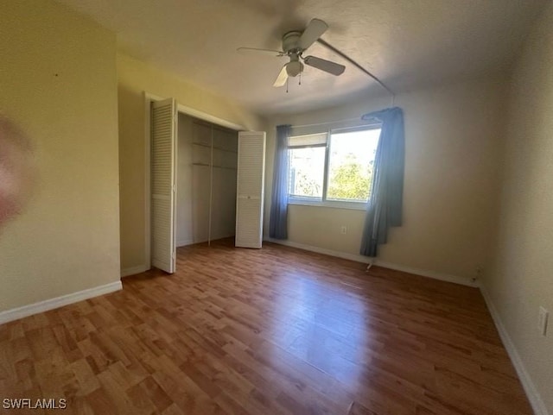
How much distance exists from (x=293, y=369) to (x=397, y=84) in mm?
3251

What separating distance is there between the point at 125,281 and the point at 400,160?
372 centimetres

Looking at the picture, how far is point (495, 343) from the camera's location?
1.68 m

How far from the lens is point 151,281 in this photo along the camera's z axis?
250 cm

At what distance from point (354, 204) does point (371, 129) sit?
3.79ft

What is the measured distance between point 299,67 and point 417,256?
2788mm

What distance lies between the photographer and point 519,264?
1.63 meters

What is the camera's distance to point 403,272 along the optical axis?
3.14 m

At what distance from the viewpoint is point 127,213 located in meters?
2.61

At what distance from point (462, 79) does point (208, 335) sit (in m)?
3.72

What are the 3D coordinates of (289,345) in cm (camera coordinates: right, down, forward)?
(9, 96, 156)

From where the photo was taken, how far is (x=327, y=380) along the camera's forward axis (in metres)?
1.28

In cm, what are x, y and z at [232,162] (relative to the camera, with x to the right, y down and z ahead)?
(-95, -96, 480)

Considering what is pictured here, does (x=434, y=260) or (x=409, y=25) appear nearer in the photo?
(x=409, y=25)

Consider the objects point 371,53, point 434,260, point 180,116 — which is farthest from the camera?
point 180,116

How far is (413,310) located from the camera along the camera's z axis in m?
2.12

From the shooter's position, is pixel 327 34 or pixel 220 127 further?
pixel 220 127

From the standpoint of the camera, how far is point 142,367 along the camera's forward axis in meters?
1.31

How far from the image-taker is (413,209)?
3.06 m

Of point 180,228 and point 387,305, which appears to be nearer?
point 387,305

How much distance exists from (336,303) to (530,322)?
4.24 ft

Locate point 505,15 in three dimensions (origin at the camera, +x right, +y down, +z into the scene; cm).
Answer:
(170, -142, 166)

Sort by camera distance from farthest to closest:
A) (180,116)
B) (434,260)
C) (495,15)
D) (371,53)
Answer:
(180,116)
(434,260)
(371,53)
(495,15)
